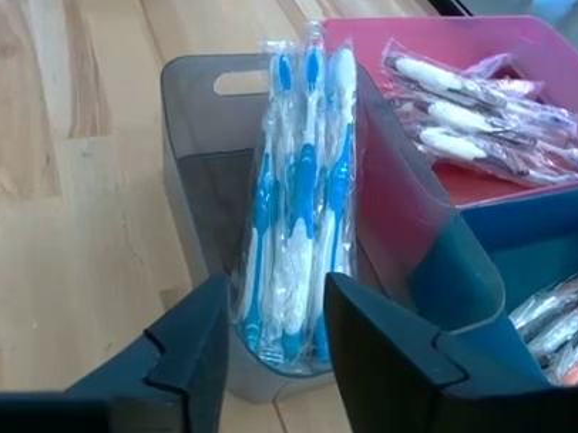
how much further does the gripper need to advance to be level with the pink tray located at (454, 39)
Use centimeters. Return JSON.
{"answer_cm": 35.4}

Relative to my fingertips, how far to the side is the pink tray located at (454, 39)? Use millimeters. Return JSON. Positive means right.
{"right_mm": 180}

